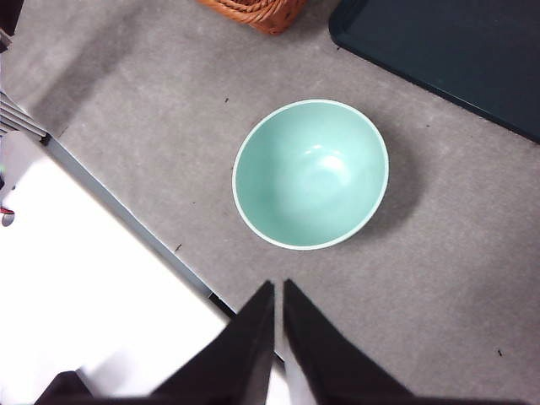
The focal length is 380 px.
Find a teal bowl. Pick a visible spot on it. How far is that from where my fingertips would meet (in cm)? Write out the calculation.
Where the fingertips would meet: pixel (279, 292), depth ≈ 12.3 cm
Teal bowl: pixel (311, 175), depth ≈ 34.0 cm
Ahead = object depth − fingertip depth = 34.0 − 12.3 = 21.7 cm
Right of the fingertips ≈ 3.0 cm
Down from the fingertips ≈ -5.3 cm
Distance = √(ahead² + right² + down²) = √(21.7² + 3.0² + (-5.3)²) = 22.5 cm
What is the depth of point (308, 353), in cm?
7.8
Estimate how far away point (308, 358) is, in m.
0.078
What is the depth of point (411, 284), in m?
0.292
